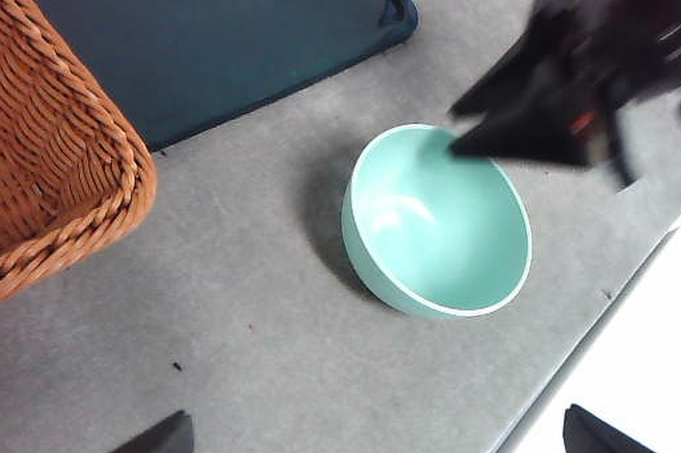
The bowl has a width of 12 cm.
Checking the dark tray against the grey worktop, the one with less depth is the grey worktop.
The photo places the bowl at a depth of 39 cm.
